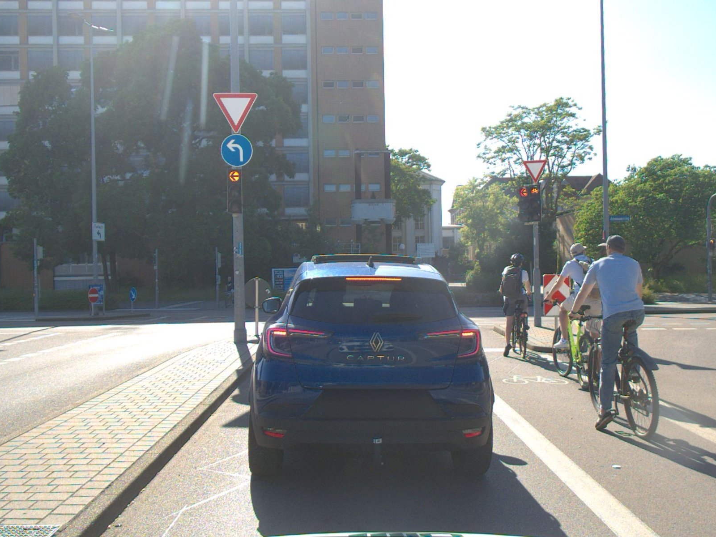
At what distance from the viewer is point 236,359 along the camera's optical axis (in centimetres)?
1105

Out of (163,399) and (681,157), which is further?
(681,157)

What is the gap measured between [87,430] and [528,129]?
6617cm

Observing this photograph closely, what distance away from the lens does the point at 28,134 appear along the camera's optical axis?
5165cm

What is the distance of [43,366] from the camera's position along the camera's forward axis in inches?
468

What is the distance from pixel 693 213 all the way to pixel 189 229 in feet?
107

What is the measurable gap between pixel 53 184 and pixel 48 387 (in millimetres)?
44069

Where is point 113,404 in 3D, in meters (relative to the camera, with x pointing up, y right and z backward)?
(-1.33, -2.50, -7.43)

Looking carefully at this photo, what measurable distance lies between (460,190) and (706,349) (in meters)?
66.8

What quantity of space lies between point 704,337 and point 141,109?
42595 millimetres

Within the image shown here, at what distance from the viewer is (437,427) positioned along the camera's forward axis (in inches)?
189

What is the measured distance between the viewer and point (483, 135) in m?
71.4

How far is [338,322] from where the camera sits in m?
4.88

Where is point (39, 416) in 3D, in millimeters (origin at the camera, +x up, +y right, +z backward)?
(-1444, -3259, -7442)

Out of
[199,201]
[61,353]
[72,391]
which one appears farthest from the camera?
[199,201]

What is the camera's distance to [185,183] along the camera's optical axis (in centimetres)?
5353

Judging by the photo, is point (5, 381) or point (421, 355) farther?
point (5, 381)

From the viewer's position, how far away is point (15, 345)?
54.9 ft

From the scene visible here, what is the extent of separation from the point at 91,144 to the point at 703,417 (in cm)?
5457

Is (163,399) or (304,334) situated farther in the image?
(163,399)

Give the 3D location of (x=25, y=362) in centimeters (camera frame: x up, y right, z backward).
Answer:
(-158, -587, -1284)

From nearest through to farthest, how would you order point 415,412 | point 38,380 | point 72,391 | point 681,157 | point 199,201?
point 415,412 → point 72,391 → point 38,380 → point 681,157 → point 199,201

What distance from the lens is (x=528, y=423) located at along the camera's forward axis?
23.8 feet
